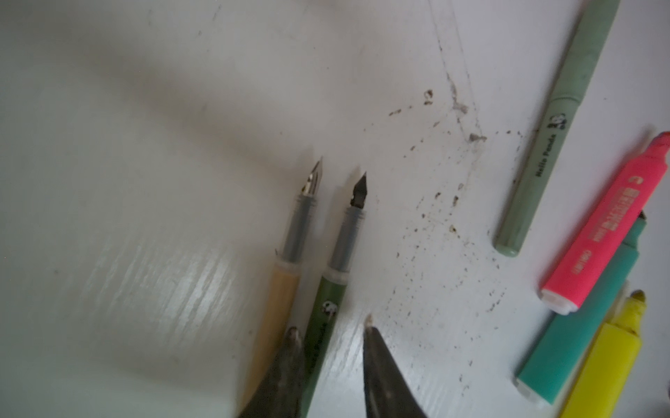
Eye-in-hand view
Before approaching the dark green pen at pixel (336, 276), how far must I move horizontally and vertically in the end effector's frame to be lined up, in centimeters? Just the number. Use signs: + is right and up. (+0.2, +2.1)
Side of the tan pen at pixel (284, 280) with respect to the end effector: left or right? left
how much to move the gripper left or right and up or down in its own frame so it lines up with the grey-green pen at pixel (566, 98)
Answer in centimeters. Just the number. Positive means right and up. (+11.8, +8.2)
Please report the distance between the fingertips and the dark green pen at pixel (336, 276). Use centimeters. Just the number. 2.5
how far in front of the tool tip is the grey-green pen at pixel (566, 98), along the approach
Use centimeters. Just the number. 6.5
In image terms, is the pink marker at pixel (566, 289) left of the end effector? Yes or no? No
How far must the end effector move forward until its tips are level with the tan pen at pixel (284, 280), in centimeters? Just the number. 1.5
